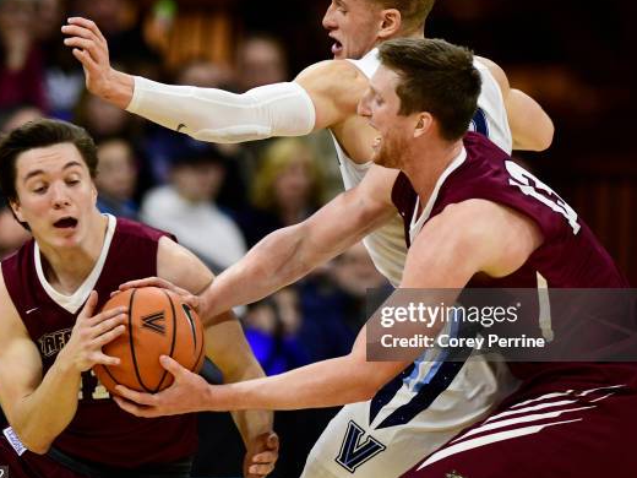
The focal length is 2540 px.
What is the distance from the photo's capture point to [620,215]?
17140mm

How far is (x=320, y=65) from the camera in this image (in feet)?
28.0

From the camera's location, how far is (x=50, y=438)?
8.13 meters

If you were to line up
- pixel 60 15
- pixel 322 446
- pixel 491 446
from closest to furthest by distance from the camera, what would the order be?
pixel 491 446 → pixel 322 446 → pixel 60 15

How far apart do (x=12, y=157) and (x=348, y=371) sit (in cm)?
178

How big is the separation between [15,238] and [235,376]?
14.1ft

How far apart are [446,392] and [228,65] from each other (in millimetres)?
10364

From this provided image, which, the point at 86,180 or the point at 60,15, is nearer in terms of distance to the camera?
the point at 86,180

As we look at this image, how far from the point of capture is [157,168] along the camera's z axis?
15112 millimetres

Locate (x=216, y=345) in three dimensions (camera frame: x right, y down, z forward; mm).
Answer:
(-352, 365, 8757)

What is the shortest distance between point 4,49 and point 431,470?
909cm

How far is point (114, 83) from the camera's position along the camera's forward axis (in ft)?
25.8

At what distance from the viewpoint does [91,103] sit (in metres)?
14.9

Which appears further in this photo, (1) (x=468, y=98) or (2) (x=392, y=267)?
(2) (x=392, y=267)

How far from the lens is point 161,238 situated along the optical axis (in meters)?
8.70

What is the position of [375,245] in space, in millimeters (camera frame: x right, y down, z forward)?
(203, 24, 9047)

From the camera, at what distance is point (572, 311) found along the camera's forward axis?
25.1 ft

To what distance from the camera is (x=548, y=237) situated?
7.32 meters

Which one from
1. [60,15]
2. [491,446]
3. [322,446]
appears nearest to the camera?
[491,446]

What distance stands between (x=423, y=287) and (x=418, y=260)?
0.08m

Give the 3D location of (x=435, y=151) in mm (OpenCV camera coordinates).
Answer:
(347, -259, 7533)

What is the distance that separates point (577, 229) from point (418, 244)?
1.90 ft
